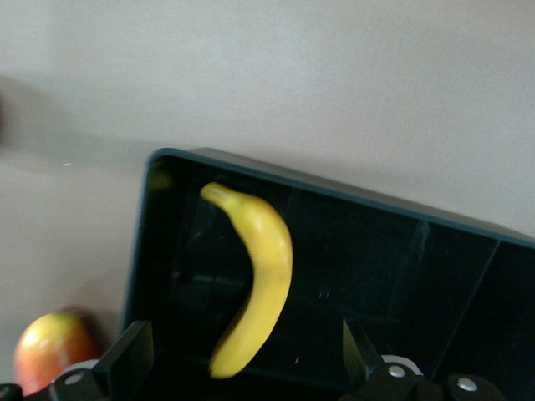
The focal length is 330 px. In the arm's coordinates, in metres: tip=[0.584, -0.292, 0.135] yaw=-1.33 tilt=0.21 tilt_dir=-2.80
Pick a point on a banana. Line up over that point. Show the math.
Banana: pixel (261, 227)
Going straight down, the gripper lands at: (254, 242)
Gap right in the image ≈ 0.005 m
Gap up in the image ≈ 0.013 m
Image right, in the arm's axes = (cos(yaw), sin(yaw)) = (cos(-1.33), sin(-1.33)) = (0.238, -0.971)
Image up, in the arm's axes = (-sin(yaw), cos(yaw)) = (0.971, 0.238)
Move = gap right * image right + gap up * image up = 0.005 * (0.238, -0.971) + 0.013 * (0.971, 0.238) = (0.014, -0.002) m
New position = tip + move = (0.584, -0.292) + (0.014, -0.002) = (0.598, -0.294) m
Length of the move = sqrt(0.014^2 + (-0.002)^2) = 0.014 m
Lined up already (within 0.02 m)? 0.014 < 0.02, so yes
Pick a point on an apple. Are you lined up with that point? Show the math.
Apple: pixel (56, 342)
Going straight down, the gripper lands at: (254, 242)
Gap right in the image ≈ -0.181 m
Gap up in the image ≈ -0.090 m
Image right, in the arm's axes = (cos(yaw), sin(yaw)) = (cos(-1.33), sin(-1.33)) = (0.238, -0.971)
Image up, in the arm's axes = (-sin(yaw), cos(yaw)) = (0.971, 0.238)
Move = gap right * image right + gap up * image up = -0.181 * (0.238, -0.971) + (-0.090) * (0.971, 0.238) = (-0.130, 0.154) m
New position = tip + move = (0.584, -0.292) + (-0.130, 0.154) = (0.454, -0.138) m
Length of the move = sqrt((-0.130)^2 + 0.154^2) = 0.202 m
Lined up (within 0.02 m)? 0.202 >= 0.02, so no
